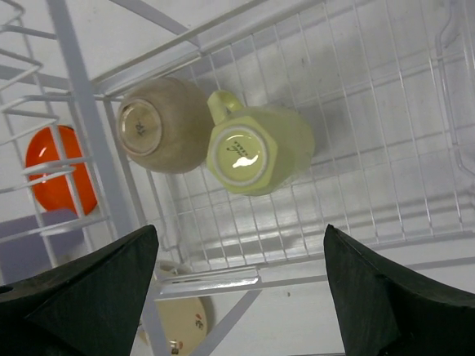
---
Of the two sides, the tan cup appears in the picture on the left.
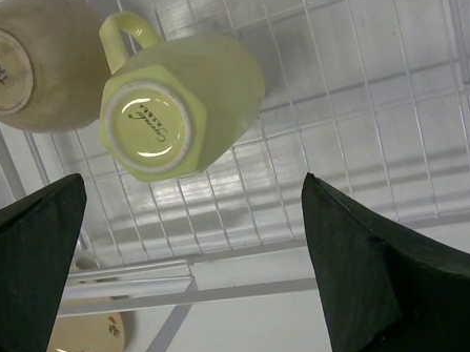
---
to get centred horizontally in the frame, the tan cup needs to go right.
